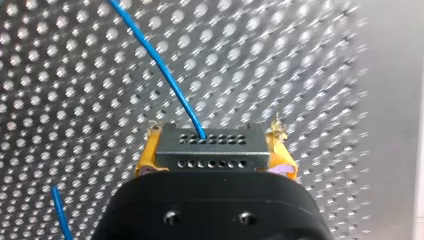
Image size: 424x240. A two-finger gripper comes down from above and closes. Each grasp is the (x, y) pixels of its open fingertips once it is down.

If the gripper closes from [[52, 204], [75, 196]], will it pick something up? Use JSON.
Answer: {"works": true}

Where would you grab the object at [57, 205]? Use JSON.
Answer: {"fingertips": [[50, 203], [69, 194]]}

